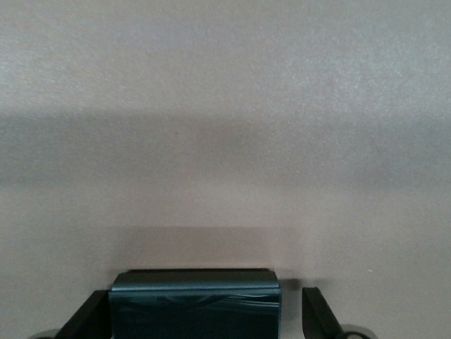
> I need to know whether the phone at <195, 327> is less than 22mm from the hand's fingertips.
no
